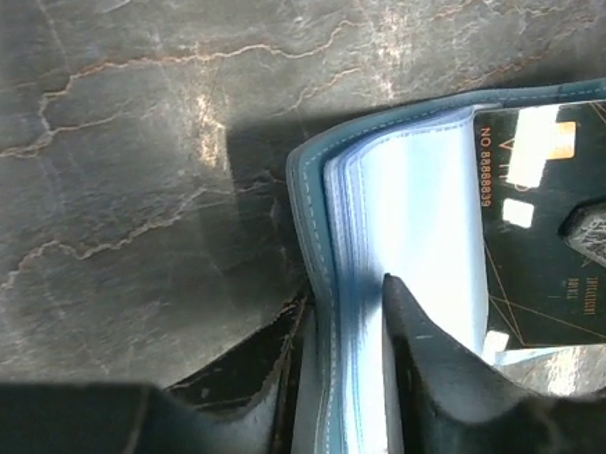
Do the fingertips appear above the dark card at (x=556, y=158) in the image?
No
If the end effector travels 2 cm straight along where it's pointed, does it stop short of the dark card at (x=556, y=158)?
yes
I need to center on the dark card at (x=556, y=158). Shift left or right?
Right!
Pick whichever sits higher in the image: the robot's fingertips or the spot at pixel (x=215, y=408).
The robot's fingertips
